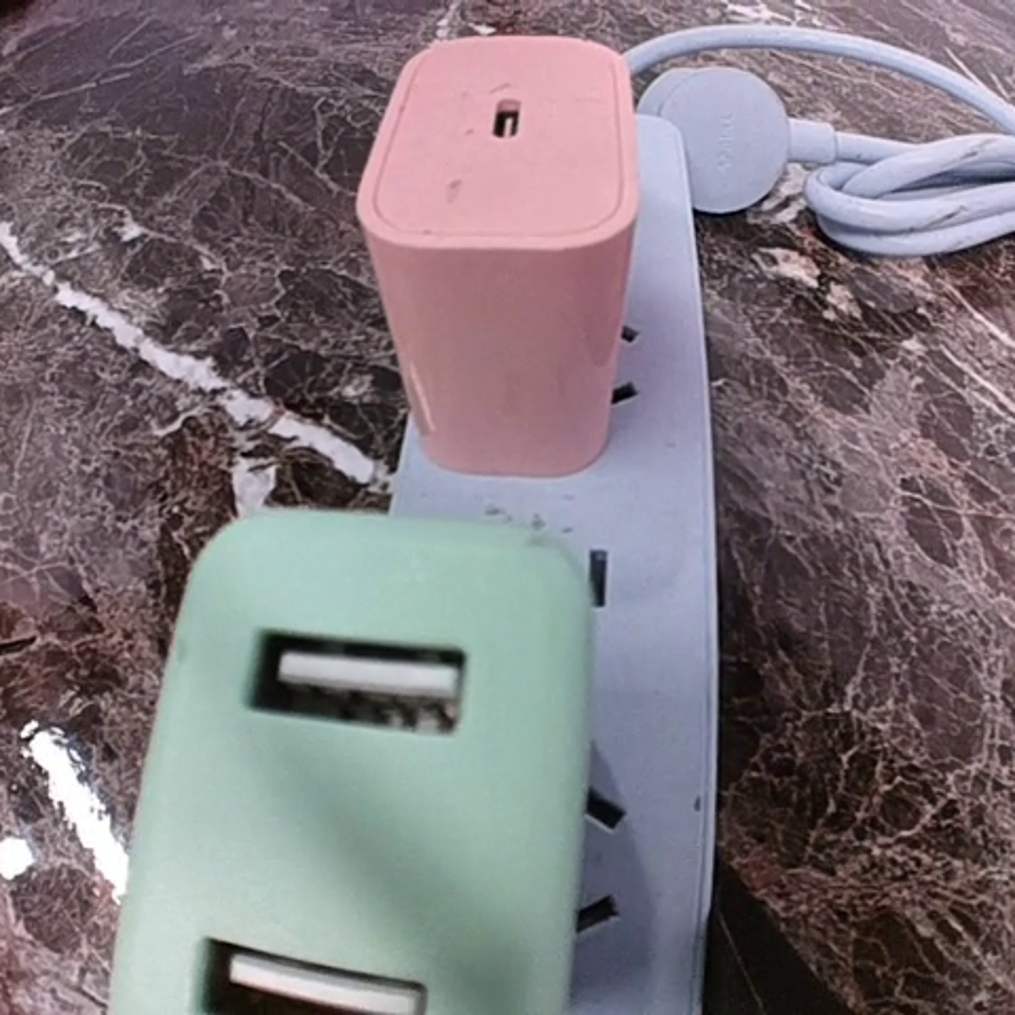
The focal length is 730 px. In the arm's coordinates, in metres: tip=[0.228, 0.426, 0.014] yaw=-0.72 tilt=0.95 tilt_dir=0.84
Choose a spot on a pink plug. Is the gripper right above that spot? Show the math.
Pink plug: pixel (500, 254)
Where the gripper would land: (514, 877)
Offset right in the picture ≈ -0.002 m
Offset up in the picture ≈ 0.053 m
Picture right, in the arm's axes = (cos(yaw), sin(yaw)) = (cos(-0.72), sin(-0.72)) = (0.752, -0.659)
Picture up, in the arm's axes = (-sin(yaw), cos(yaw)) = (0.659, 0.752)
Move = offset right × picture right + offset up × picture up = -0.002 × (0.752, -0.659) + 0.053 × (0.659, 0.752) = (0.033, 0.041) m
New position = tip + move = (0.228, 0.426) + (0.033, 0.041) = (0.261, 0.467) m
Length of the move = √(0.033² + 0.041²) = 0.053 m
Lined up (within 0.02 m)? 0.053 ≥ 0.02, so no
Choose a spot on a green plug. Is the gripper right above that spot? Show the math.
Green plug: pixel (362, 785)
Where the gripper would land: (514, 877)
Offset right in the picture ≈ -0.012 m
Offset up in the picture ≈ 0.006 m
Picture right, in the arm's axes = (cos(yaw), sin(yaw)) = (cos(-0.72), sin(-0.72)) = (0.752, -0.659)
Picture up, in the arm's axes = (-sin(yaw), cos(yaw)) = (0.659, 0.752)
Move = offset right × picture right + offset up × picture up = -0.012 × (0.752, -0.659) + 0.006 × (0.659, 0.752) = (-0.005, 0.012) m
New position = tip + move = (0.228, 0.426) + (-0.005, 0.012) = (0.223, 0.438) m
Length of the move = √((-0.005)² + 0.012²) = 0.013 m
Lined up (within 0.02 m)? 0.013 < 0.02, so yes
